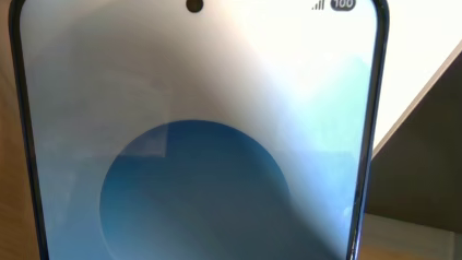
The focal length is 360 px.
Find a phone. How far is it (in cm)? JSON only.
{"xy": [198, 86], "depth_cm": 7.4}
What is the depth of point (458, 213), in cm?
87.9
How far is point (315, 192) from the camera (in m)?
0.080
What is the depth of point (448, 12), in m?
0.277
